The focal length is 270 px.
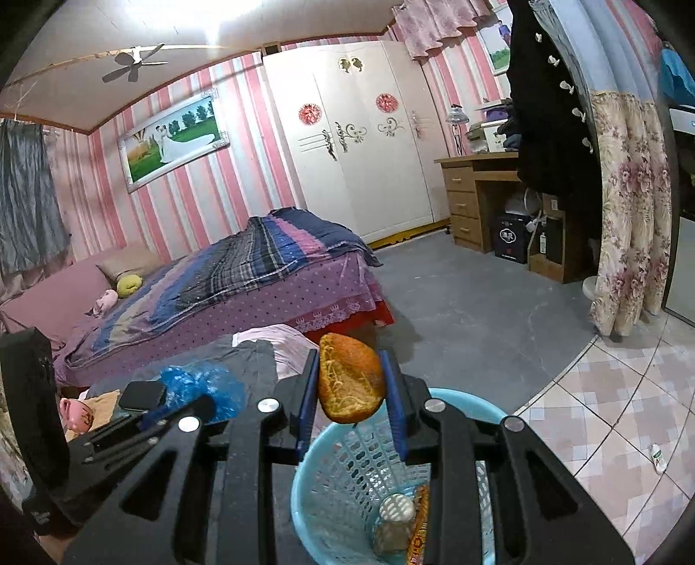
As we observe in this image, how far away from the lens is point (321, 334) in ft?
3.545

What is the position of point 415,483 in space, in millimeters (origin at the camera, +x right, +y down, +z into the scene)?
(115, 338, 355)

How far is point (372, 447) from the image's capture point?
1.053ft

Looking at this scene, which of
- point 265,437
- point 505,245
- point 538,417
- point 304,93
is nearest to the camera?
point 265,437

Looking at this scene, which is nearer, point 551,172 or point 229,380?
point 229,380

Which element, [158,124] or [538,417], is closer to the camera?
[538,417]

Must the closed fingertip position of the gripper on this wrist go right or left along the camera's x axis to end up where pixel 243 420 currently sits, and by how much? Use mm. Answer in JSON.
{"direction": "left", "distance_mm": 33}

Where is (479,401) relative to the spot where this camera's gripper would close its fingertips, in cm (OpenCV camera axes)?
(15.0, 9.8, 13.2)

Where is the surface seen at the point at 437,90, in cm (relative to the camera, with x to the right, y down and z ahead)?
(92.1, -200.9, 211.2)

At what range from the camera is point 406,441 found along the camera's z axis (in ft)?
0.219

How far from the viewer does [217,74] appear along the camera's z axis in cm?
202.9

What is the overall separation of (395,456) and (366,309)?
0.756 metres

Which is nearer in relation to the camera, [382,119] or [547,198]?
[547,198]

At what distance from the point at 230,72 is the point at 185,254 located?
2168 mm

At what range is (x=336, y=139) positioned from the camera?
2.138 metres

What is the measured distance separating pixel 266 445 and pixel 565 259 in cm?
161.0

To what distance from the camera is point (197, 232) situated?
8.501 feet

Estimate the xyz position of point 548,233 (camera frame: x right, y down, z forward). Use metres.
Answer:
(1.150, -0.298, 1.205)

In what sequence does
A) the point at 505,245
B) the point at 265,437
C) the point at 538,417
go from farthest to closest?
the point at 505,245 > the point at 538,417 > the point at 265,437

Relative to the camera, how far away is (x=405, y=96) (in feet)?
7.039

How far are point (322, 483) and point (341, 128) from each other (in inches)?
97.79

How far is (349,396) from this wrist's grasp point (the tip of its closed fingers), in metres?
0.031

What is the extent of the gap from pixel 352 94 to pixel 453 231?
5.147 ft

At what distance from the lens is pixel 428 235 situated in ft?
8.340

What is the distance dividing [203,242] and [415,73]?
9.646 ft

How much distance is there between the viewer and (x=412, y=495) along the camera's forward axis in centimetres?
34.6

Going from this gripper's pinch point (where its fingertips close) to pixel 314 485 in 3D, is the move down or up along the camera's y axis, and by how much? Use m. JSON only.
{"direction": "down", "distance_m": 0.187}
